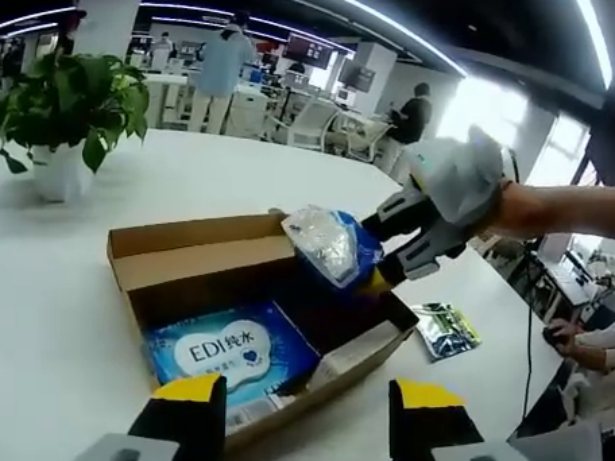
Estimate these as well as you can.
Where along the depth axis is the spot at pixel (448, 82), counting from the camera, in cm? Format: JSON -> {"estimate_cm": 442.5}
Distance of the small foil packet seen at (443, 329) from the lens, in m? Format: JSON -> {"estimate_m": 0.443}
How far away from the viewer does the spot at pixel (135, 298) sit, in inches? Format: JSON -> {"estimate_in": 8.9}
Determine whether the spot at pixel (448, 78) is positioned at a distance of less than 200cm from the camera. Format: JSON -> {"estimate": false}
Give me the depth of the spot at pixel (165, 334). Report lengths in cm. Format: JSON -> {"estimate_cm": 25.1}
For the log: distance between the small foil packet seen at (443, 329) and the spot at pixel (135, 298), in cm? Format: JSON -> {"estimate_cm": 47.1}
